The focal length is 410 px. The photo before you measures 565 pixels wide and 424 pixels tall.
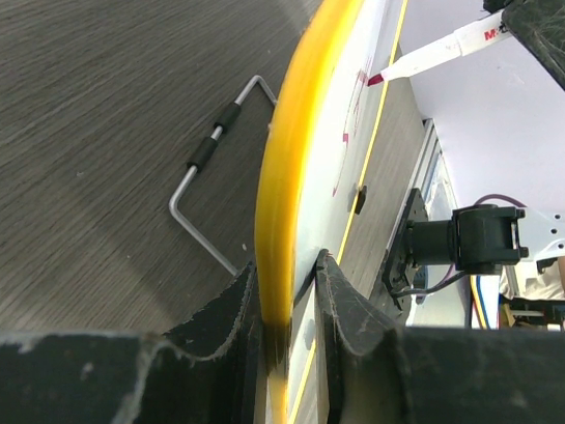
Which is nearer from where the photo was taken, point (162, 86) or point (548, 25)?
point (548, 25)

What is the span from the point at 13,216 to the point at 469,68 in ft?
2.266

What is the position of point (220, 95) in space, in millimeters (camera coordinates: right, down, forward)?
(-45, -83, 295)

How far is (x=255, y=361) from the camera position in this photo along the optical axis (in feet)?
0.244

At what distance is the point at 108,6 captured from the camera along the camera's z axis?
227mm

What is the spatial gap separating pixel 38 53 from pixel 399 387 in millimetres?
223

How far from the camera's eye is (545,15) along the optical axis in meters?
0.132

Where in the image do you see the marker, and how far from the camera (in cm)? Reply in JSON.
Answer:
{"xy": [438, 51], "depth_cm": 15.1}

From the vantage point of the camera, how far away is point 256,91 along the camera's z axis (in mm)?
331

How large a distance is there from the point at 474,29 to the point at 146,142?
0.179 meters

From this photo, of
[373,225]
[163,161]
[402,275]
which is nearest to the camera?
[163,161]

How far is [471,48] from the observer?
0.485 feet

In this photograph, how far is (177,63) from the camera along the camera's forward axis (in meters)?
0.265

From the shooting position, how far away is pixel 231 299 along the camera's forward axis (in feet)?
0.320

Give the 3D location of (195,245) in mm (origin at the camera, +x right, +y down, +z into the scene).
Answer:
(-56, 21, 263)

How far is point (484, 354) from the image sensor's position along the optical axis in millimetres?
32

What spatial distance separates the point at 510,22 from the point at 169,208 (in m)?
0.196

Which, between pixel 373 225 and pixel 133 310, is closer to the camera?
pixel 133 310
